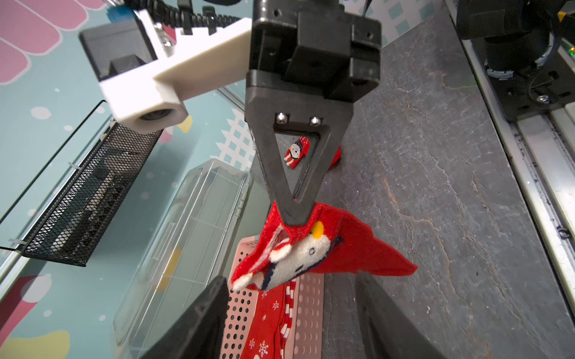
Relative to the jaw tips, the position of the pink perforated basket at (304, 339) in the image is lower.
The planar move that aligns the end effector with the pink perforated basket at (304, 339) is 2.1 cm right and 25.2 cm down.
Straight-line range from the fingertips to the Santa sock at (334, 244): 8.1 cm.
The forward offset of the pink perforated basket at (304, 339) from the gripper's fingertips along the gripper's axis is 10.0 cm.
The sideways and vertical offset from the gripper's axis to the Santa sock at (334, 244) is 3.7 cm right and 3.7 cm down.
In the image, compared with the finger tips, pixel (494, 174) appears higher.
